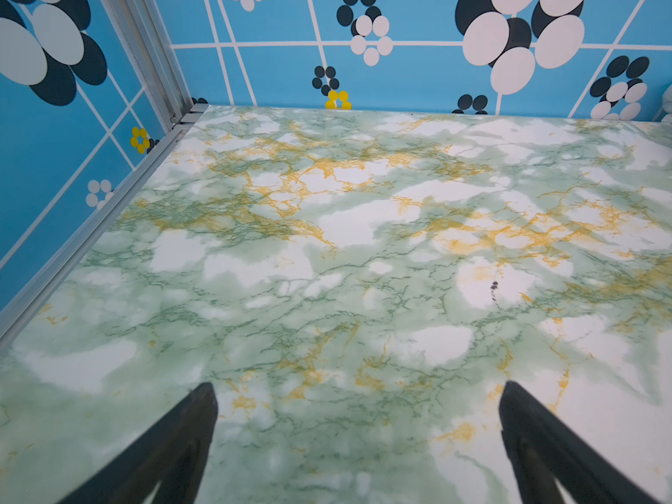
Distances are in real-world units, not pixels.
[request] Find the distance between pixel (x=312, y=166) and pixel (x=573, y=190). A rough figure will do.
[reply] That's roughly 26cm.
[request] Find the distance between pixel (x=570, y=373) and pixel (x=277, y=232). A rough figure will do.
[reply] That's roughly 23cm.
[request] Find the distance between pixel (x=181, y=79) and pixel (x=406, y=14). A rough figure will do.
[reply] That's roughly 32cm.
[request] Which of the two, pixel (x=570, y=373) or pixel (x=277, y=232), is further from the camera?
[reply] Probably pixel (x=277, y=232).
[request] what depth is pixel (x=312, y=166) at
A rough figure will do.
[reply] 31cm from the camera.
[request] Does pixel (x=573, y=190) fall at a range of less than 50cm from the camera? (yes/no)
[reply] yes
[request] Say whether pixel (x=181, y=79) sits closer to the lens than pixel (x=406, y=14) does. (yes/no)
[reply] no
